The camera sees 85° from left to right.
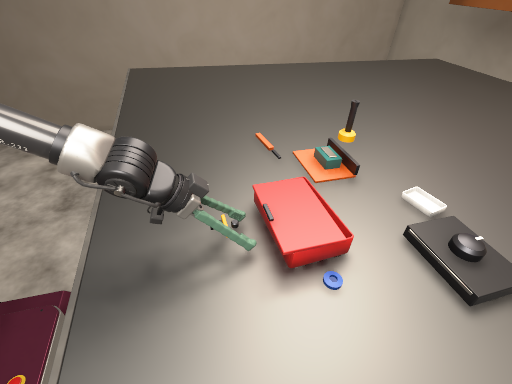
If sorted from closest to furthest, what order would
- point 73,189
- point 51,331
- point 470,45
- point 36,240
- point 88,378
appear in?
point 88,378, point 51,331, point 36,240, point 73,189, point 470,45

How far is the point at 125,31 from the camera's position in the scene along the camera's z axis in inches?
87.57

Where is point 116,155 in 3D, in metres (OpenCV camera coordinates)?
(-0.202, -0.053, 0.401)

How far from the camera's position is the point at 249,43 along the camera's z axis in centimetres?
253.3

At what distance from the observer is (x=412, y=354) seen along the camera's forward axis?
429 millimetres

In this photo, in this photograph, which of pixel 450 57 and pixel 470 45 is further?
pixel 450 57

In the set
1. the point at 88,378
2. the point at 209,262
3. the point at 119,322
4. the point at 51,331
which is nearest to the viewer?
the point at 88,378

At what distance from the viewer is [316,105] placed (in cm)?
123.8

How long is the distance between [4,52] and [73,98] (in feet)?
1.662

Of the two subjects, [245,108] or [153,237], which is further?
[245,108]

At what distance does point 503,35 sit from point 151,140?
2.500 metres

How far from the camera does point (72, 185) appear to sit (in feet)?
6.454

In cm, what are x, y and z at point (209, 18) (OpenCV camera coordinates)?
(-39.1, -145.9, 232.9)

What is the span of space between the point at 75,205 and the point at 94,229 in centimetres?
145.5

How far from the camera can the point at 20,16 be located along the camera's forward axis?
2000 millimetres

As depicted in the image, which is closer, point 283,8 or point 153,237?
point 153,237

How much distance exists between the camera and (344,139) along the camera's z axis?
2.600 ft

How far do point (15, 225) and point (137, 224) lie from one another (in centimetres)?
155.7

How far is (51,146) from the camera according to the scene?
0.365 meters

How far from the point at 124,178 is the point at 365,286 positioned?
0.457 metres

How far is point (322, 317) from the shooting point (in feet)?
1.542

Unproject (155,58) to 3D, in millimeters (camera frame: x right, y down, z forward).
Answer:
(-870, -1156, 2398)

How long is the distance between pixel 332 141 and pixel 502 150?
0.626 metres
